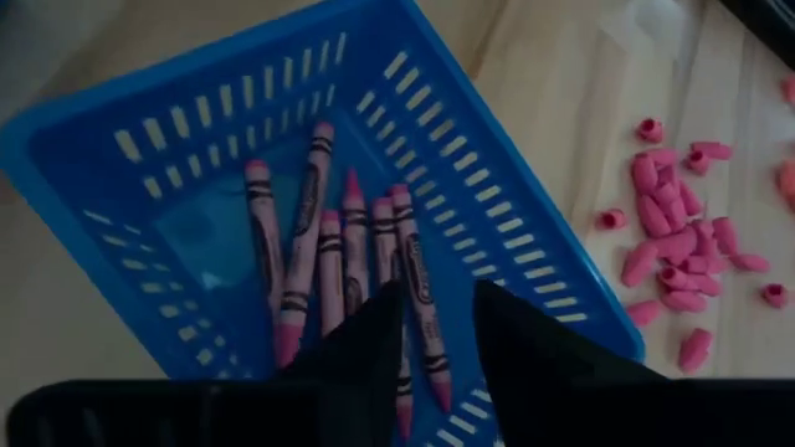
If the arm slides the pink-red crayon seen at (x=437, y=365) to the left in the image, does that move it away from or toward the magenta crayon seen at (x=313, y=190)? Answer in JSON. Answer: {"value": "toward"}
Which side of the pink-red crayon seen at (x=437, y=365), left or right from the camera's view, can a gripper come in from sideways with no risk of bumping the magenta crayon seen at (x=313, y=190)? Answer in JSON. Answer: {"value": "right"}
